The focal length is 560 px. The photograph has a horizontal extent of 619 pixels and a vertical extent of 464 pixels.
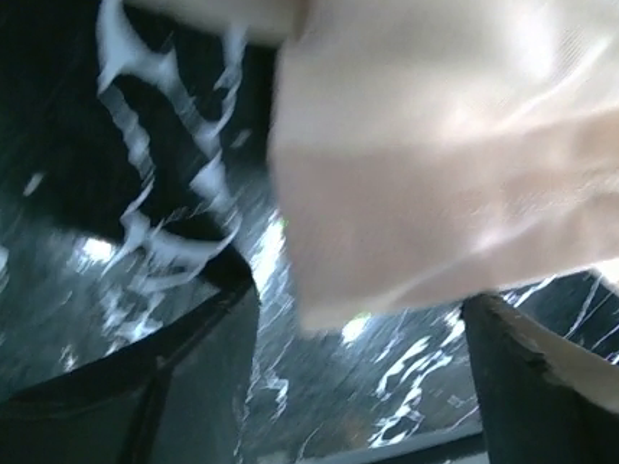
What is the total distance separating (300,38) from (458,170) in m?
0.048

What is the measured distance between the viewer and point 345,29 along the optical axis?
0.316 feet

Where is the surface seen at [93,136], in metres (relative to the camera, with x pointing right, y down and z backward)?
(-0.039, -0.018, -0.107)

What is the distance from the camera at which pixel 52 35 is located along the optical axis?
9.3cm

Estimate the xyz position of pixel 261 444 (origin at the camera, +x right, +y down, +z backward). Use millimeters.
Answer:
(-9, 43, -115)

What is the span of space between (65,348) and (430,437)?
0.680 feet

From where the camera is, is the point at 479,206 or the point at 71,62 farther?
the point at 479,206

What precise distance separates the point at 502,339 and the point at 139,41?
3.34 inches

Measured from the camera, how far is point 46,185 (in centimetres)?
11.1

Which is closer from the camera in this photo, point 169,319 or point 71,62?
point 71,62

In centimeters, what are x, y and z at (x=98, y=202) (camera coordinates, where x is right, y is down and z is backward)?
(-4.2, -0.6, -11.8)

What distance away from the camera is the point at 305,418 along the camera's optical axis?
22.1 centimetres

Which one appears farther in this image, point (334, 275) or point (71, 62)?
point (334, 275)

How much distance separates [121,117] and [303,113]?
0.034 meters

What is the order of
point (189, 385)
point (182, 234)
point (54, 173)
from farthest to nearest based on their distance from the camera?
point (182, 234)
point (54, 173)
point (189, 385)

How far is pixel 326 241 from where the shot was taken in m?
0.122

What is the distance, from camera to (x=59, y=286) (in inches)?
5.12

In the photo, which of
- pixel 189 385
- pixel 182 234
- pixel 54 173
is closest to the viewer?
pixel 189 385

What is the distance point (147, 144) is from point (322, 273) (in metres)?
0.044

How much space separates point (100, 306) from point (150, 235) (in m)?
0.024

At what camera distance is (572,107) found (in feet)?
0.387

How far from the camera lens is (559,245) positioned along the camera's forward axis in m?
0.129

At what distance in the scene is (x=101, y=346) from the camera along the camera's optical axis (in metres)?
0.149
